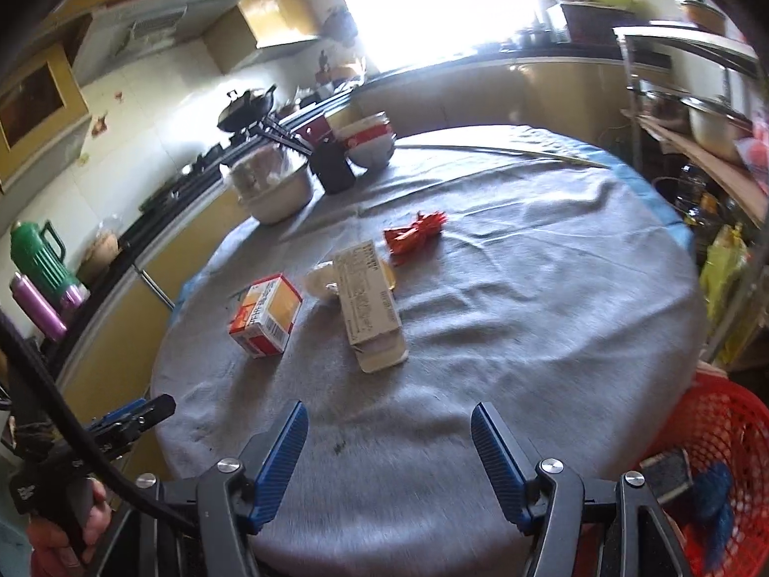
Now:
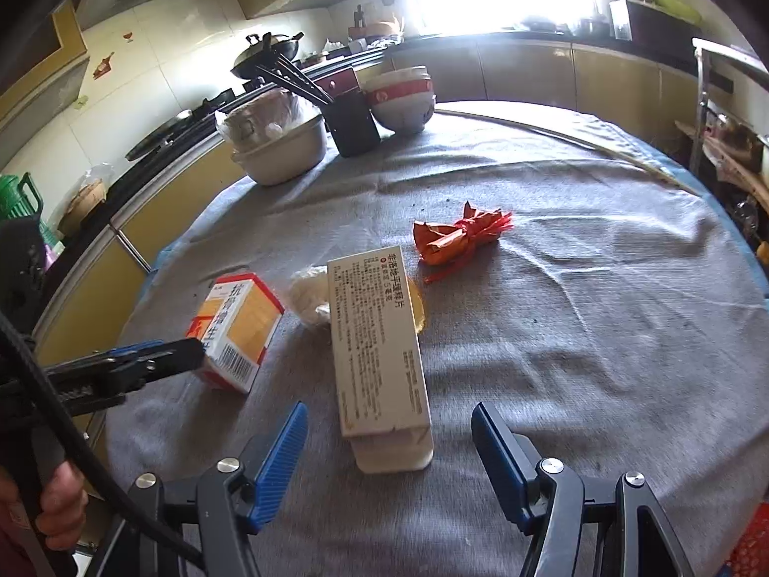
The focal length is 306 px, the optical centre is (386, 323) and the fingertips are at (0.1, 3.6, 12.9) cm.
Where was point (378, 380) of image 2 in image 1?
[368, 309]
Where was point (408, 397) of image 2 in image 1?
[386, 315]
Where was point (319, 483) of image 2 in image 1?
[338, 387]
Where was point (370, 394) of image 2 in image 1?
[364, 317]
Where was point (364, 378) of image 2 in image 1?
[360, 310]
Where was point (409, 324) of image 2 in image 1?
[383, 279]
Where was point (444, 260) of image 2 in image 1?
[405, 249]
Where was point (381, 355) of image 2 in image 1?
[368, 296]
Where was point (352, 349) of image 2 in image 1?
[351, 296]
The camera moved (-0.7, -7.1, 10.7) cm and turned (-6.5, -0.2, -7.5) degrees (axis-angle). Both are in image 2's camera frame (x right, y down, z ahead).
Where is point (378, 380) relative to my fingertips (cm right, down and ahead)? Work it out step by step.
In image 1: (368, 309)
Lens distortion: small
Without the rotation = (368, 309) rotated by (6.5, 0.2, 7.5) degrees = (373, 272)
Disparity in y = 272 - 380 = -108 px
Pixels from centre = 272 - 323 = -51 px
Depth = (focal length * move down - pixels from centre * move ahead) / disparity = (306 * (-7.1) - (-51) * 10.7) / (-108) = (-2172.6 - (-545.7)) / (-108) = -1626.9 / (-108) = 15.1 cm
Right of the camera = (x - centre x) * depth / focal length = (378 - 386) * 15.1 / 306 = -0.4 cm
Down from the camera = (y - centre y) * depth / focal length = (380 - 323) * 15.1 / 306 = 2.8 cm
From the fingertips = (right, down, depth) - fingertips = (-0.4, 2.8, 15.1) - (0.1, 3.6, 12.9) = (-0.5, -0.8, 2.2) cm
Between the fingers? no
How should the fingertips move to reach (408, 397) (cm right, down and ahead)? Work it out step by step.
In image 1: (386, 315)
Lens distortion: small
Without the rotation = (386, 315) rotated by (6.5, 0.2, 7.5) degrees = (390, 280)
Disparity in y = 280 - 397 = -117 px
Pixels from centre = 280 - 323 = -43 px
Depth = (focal length * move down - pixels from centre * move ahead) / disparity = (306 * (-7.1) - (-43) * 10.7) / (-117) = (-2172.6 - (-460.1)) / (-117) = -1712.5 / (-117) = 14.6 cm
Right of the camera = (x - centre x) * depth / focal length = (408 - 386) * 14.6 / 306 = 1.0 cm
Down from the camera = (y - centre y) * depth / focal length = (397 - 323) * 14.6 / 306 = 3.5 cm
From the fingertips = (right, down, depth) - fingertips = (1.0, 3.5, 14.6) - (0.1, 3.6, 12.9) = (0.9, -0.1, 1.7) cm
Between the fingers? no
